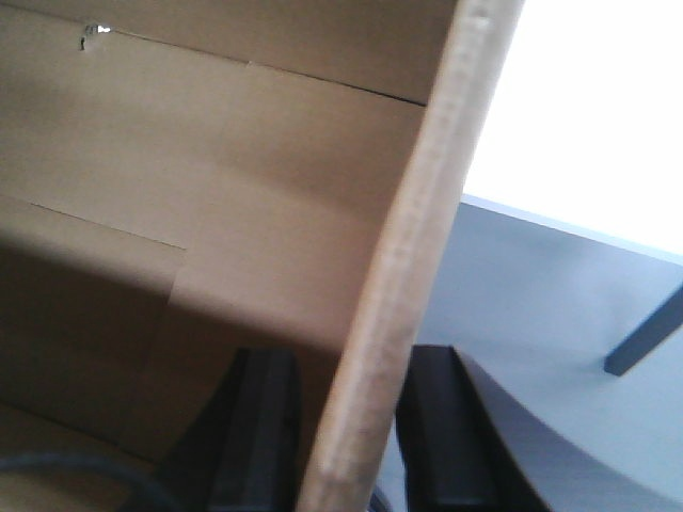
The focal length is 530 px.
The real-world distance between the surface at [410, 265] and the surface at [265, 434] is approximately 4 centimetres.
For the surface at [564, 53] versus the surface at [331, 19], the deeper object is the surface at [564, 53].
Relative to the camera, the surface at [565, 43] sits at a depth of 45 centimetres.
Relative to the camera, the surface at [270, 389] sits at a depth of 10 centimetres.
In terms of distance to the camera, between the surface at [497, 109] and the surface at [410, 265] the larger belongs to the surface at [497, 109].
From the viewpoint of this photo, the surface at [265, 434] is 8 centimetres away.
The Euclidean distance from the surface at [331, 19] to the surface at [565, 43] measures 28 centimetres.
